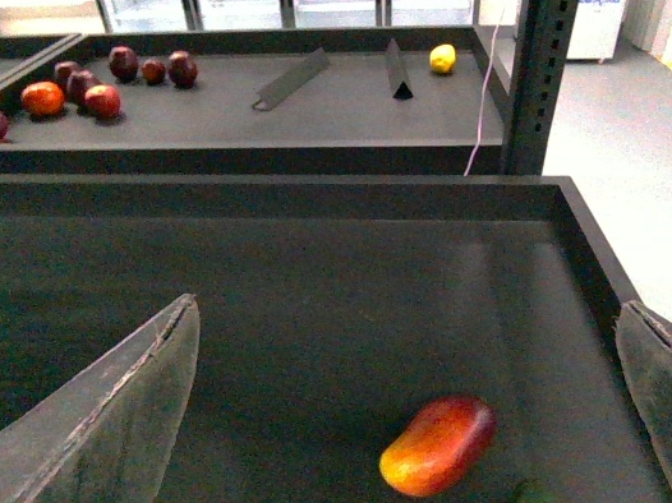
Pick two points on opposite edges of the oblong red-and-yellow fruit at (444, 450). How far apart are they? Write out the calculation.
Actual size: about 6.5 cm
Endpoints: (412, 421), (468, 471)
Size in pixels = sqrt((468 - 412)^2 + (471 - 421)^2) = 75 px
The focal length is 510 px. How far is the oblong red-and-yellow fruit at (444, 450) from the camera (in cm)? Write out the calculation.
Distance = focal length * actual size / size in pixels = 510 * 6.5 / 75 = 44.2 cm
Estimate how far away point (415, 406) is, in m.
0.538
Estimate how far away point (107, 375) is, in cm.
7.4
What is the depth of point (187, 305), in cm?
9.2
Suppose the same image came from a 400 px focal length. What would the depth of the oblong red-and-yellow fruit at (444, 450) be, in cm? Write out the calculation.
Distance = focal length * actual size / size in pixels = 400 * 6.5 / 75 = 34.7 cm
